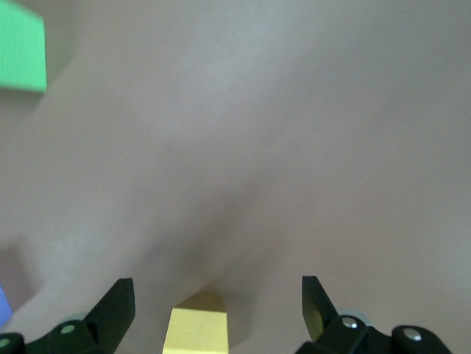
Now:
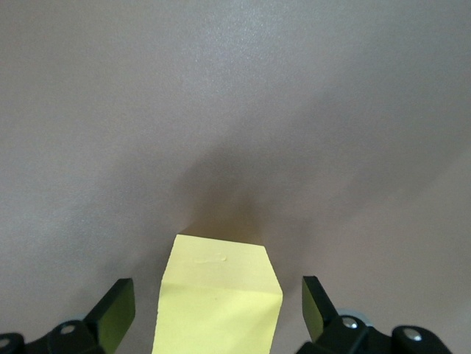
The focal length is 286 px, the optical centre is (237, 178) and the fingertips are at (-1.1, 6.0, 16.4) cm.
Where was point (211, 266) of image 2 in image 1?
[191, 334]
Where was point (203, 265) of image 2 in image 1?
[186, 333]
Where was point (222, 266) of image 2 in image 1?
[197, 333]
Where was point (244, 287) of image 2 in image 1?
[208, 349]
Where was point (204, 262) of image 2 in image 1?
[187, 331]
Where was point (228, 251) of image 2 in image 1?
[202, 321]
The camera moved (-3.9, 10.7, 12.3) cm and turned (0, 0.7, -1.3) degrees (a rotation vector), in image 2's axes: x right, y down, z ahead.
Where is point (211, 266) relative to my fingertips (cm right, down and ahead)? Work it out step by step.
Match in image 1: (191, 334)
Lens distortion: small
Without the rotation = (191, 334) rotated by (0, -0.7, 1.3) degrees = (184, 333)
Parallax in y = 333 - 266 = 67 px
Pixels from centre = 333 - 178 = 155 px
Depth = (focal length * move down - pixels from centre * move ahead) / parallax = (286 * 10.7 - 155 * 12.3) / 67 = (3060.2 - 1906.5) / 67 = 1153.7 / 67 = 17.2 cm
Right of the camera = (x - centre x) * depth / focal length = (211 - 237) * 17.2 / 286 = -1.6 cm
Down from the camera = (y - centre y) * depth / focal length = (266 - 178) * 17.2 / 286 = 5.3 cm
From the fingertips = (right, down, depth) - fingertips = (-1.6, 5.3, 17.2) - (-1.1, 6.0, 16.4) = (-0.5, -0.7, 0.8) cm
Between the fingers? maybe
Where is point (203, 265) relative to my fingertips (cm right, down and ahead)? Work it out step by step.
Match in image 1: (186, 333)
Lens distortion: small
Without the rotation = (186, 333) rotated by (0, -0.7, 1.3) degrees = (179, 332)
Parallax in y = 332 - 265 = 67 px
Pixels from centre = 332 - 178 = 154 px
Depth = (focal length * move down - pixels from centre * move ahead) / parallax = (286 * 10.7 - 154 * 12.3) / 67 = (3060.2 - 1894.2) / 67 = 1166 / 67 = 17.4 cm
Right of the camera = (x - centre x) * depth / focal length = (203 - 237) * 17.4 / 286 = -2.1 cm
Down from the camera = (y - centre y) * depth / focal length = (265 - 178) * 17.4 / 286 = 5.3 cm
From the fingertips = (right, down, depth) - fingertips = (-2.1, 5.3, 17.4) - (-1.1, 6.0, 16.4) = (-1.0, -0.7, 1.0) cm
Between the fingers? maybe
